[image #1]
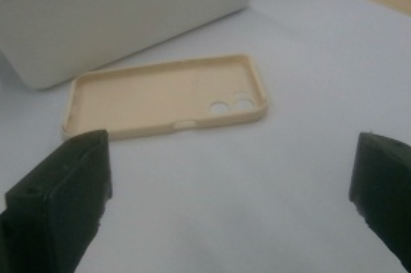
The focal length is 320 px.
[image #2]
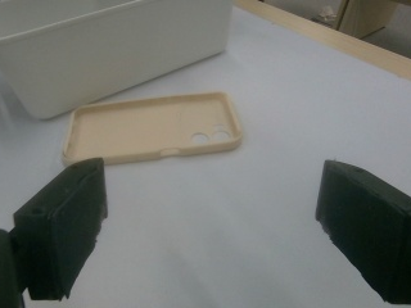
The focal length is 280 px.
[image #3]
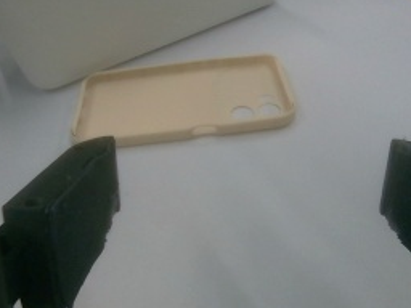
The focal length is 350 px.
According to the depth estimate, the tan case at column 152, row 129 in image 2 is 28.3 centimetres from the camera.
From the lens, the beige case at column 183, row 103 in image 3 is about 28.1 centimetres away.
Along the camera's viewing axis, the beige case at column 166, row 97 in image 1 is 28.1 centimetres out.
